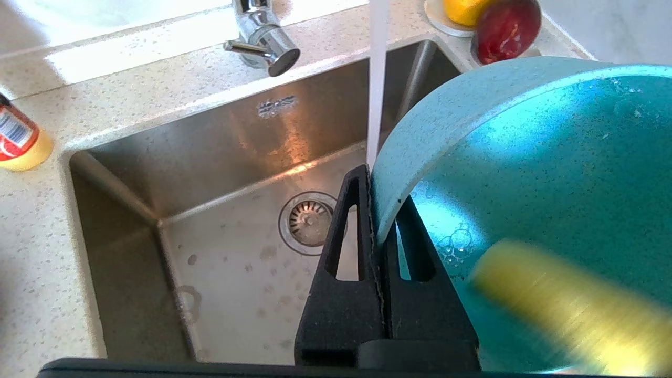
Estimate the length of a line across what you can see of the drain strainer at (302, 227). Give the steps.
Physical size ≈ 10.8 cm
Endpoints: (295, 251), (313, 192)
Apparent size = √((313 - 295)² + (251 - 192)²) = 62 px
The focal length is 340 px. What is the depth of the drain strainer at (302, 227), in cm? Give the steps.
Distance from the camera = focal length · physical size / apparent size = 340 · 10.8 / 62 = 59.2 cm
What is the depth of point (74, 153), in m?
0.378
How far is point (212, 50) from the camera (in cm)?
46.6
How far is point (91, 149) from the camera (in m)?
0.388
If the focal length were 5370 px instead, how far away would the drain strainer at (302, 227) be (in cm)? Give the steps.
Distance from the camera = focal length · physical size / apparent size = 5370 · 10.8 / 62 = 935.4 cm
